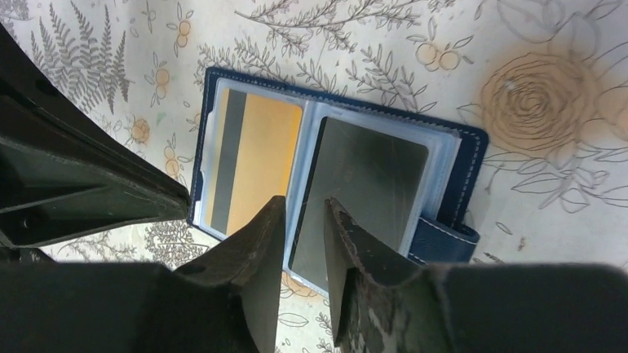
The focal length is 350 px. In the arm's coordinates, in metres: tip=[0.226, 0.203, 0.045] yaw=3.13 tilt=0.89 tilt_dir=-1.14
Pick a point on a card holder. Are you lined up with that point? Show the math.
Card holder: at (303, 144)
Spot straight below the gripper: (341, 189)
Error right in the picture ≈ -0.015 m
Error up in the picture ≈ 0.024 m
Picture right, in the arm's axes = (cos(yaw), sin(yaw)) = (cos(3.13), sin(3.13)) = (-1.000, 0.012)
Picture up, in the arm's axes = (-sin(yaw), cos(yaw)) = (-0.012, -1.000)
Move = error right × picture right + error up × picture up = -0.015 × (-1.000, 0.012) + 0.024 × (-0.012, -1.000) = (0.015, -0.024) m
Goal = tip + move = (0.226, 0.203) + (0.015, -0.024) = (0.241, 0.179) m
Distance to move = √(0.015² + (-0.024)²) = 0.028 m
Lined up (within 0.02 m)? 0.028 ≥ 0.02, so no
